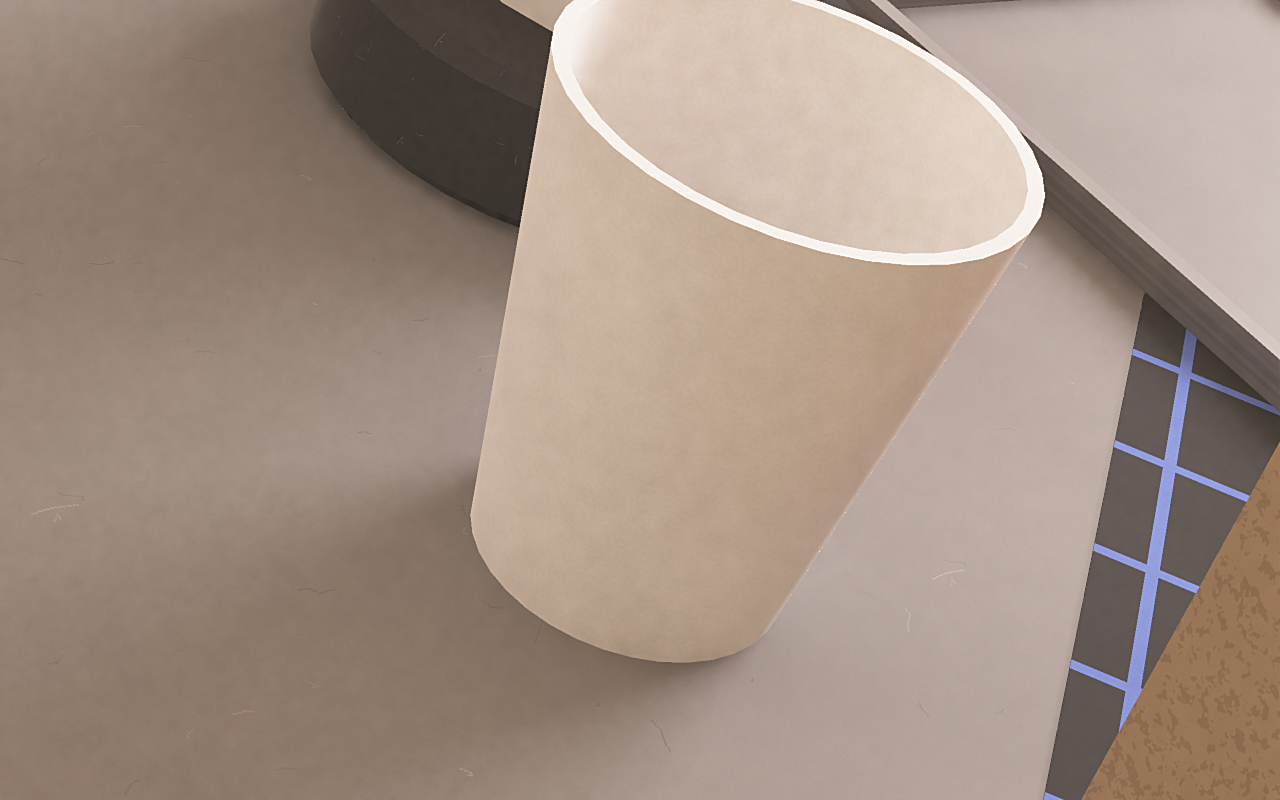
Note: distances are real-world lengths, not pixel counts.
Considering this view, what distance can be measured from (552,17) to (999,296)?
0.125 m

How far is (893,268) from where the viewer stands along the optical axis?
1.401 feet

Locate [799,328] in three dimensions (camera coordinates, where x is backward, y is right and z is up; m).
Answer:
(-0.433, 0.025, 0.011)

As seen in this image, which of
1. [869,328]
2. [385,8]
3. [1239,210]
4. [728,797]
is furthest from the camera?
[1239,210]

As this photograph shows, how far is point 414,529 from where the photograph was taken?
0.497m

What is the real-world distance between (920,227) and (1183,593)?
11.3 cm

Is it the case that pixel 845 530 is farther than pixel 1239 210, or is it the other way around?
pixel 1239 210

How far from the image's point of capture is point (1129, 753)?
315 mm

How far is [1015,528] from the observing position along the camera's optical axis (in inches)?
21.94

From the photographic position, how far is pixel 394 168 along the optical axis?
1.953 feet

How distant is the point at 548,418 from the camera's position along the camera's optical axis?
465 mm

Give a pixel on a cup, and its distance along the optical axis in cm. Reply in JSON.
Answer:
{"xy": [716, 324], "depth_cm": 43.5}

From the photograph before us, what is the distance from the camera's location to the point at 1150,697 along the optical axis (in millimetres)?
311

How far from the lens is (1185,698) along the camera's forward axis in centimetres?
30.7

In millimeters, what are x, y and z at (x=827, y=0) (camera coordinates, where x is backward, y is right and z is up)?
(-647, 44, 95)

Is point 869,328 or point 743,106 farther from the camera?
point 743,106

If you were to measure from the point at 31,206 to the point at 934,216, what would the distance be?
182 millimetres

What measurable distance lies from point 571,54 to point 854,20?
59 millimetres
